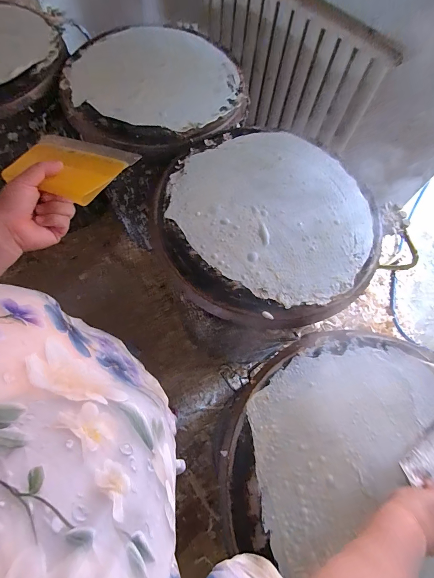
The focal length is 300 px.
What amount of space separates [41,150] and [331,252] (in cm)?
60.2

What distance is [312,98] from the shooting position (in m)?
1.219

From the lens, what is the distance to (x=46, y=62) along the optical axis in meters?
0.929

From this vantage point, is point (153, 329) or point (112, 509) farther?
point (153, 329)

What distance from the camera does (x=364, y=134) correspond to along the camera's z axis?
1153mm

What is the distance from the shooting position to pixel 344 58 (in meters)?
1.032

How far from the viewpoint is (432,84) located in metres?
0.944

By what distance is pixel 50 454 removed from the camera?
0.611ft

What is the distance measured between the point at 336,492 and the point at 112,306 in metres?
1.196

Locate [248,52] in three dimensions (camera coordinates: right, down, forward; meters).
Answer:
(0.134, -1.001, 1.267)

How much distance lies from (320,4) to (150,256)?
3.600 ft

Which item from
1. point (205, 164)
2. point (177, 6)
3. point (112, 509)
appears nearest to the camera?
point (112, 509)

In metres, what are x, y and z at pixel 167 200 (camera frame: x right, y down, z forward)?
(-0.124, -0.222, 0.752)

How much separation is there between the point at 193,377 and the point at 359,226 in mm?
908

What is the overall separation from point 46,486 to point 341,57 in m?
1.366

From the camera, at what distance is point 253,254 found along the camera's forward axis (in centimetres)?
70.3

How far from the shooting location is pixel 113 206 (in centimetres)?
128.0

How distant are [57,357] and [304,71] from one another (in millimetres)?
1377

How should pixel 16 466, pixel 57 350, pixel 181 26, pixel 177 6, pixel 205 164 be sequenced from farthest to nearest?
1. pixel 177 6
2. pixel 181 26
3. pixel 205 164
4. pixel 57 350
5. pixel 16 466

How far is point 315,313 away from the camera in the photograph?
66.4 centimetres

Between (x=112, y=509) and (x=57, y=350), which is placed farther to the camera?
(x=57, y=350)

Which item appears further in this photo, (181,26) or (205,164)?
(181,26)

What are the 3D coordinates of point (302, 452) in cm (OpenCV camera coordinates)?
(16.0, 30.6, 55.9)
